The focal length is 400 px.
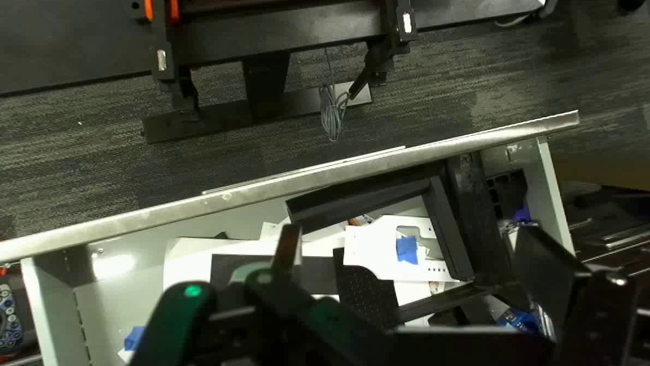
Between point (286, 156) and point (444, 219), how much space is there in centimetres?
79.0

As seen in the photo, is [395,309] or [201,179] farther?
[201,179]

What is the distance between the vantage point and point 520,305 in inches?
17.01

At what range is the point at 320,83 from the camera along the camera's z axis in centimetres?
118.0

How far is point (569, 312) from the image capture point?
0.401ft

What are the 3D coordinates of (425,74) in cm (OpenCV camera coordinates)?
(30.9, -33.5, 122.9)

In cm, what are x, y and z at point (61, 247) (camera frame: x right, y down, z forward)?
(-21.8, 5.3, 33.7)

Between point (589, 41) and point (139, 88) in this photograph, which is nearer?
point (139, 88)

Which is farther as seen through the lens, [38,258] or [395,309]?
[395,309]

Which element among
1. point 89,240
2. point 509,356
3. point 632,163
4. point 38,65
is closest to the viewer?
point 509,356

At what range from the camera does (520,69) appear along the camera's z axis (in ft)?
4.223

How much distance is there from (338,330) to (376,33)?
0.397 meters

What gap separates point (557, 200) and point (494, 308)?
0.451ft

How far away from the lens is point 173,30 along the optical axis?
15.64 inches

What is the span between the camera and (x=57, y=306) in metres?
0.369

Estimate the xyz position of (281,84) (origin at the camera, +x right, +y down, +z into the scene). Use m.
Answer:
(-0.086, -0.196, 0.799)

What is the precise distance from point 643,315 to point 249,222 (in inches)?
14.39

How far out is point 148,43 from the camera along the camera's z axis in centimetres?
39.7

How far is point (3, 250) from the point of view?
33.3 centimetres

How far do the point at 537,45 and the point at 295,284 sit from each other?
146.7 centimetres

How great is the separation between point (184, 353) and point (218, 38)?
37.8 centimetres

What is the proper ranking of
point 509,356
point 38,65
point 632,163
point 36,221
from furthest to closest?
1. point 36,221
2. point 632,163
3. point 38,65
4. point 509,356

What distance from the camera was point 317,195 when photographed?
0.407 metres
